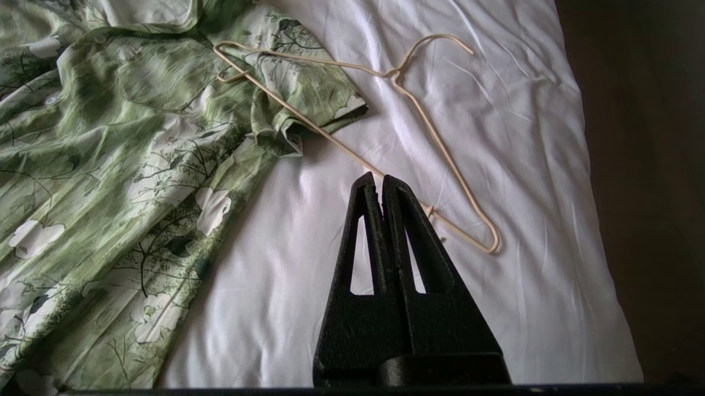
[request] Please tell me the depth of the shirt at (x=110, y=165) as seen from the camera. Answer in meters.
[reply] around 0.369 meters
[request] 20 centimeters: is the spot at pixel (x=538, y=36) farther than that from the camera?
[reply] yes
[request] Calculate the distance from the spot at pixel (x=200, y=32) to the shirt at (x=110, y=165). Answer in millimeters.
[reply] around 205 millimeters
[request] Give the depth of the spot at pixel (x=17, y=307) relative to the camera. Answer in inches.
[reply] around 12.2 inches
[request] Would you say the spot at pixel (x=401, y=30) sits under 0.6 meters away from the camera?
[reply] yes
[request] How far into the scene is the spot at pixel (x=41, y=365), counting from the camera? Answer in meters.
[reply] around 0.300 meters
